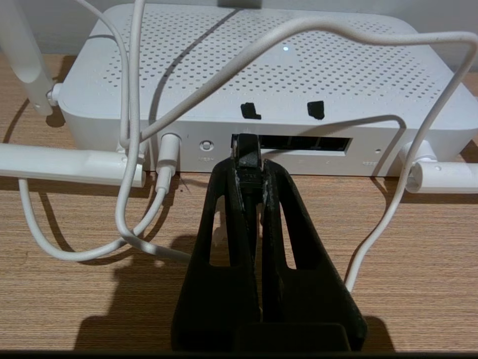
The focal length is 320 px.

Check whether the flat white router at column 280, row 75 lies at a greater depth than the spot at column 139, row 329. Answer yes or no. yes
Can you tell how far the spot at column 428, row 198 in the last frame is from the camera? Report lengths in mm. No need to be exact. 182 millimetres
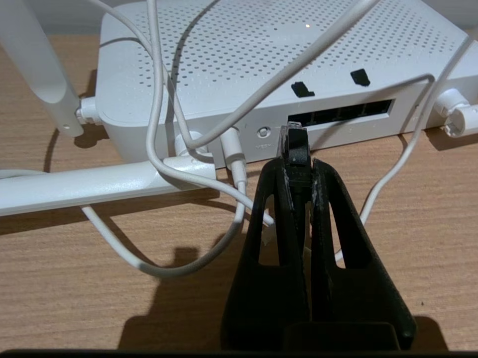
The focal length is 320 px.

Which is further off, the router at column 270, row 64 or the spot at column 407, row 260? the router at column 270, row 64
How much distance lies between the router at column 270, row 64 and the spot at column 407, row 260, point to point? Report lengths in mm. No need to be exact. 117 millimetres
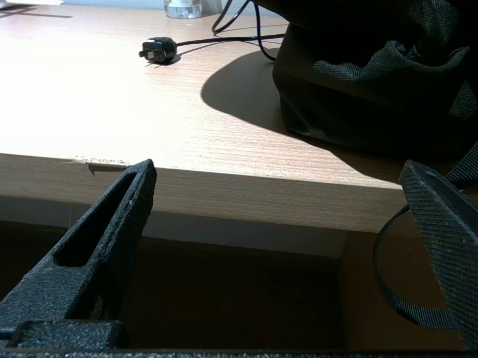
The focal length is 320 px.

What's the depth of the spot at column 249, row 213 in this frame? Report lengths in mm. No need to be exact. 217 millimetres
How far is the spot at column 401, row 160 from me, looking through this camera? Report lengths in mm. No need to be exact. 213 millimetres
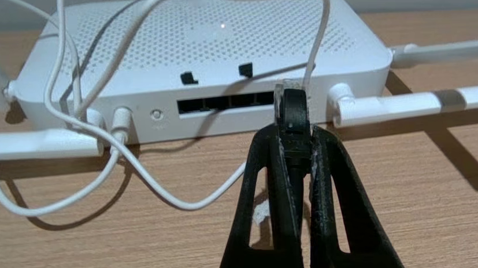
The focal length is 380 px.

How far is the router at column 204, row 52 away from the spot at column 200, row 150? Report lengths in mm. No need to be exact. 61 millimetres
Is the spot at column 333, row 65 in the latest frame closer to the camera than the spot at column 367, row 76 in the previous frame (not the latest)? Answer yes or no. no
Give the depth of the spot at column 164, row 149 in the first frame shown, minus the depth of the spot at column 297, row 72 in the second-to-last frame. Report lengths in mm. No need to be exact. -57 millimetres
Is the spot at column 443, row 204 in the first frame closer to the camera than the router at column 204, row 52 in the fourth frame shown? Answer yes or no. yes
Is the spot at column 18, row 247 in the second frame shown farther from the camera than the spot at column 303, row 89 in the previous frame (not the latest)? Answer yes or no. no
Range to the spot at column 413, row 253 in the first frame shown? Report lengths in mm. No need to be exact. 158 millimetres
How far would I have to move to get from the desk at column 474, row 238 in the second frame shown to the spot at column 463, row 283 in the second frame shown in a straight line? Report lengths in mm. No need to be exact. 26 millimetres
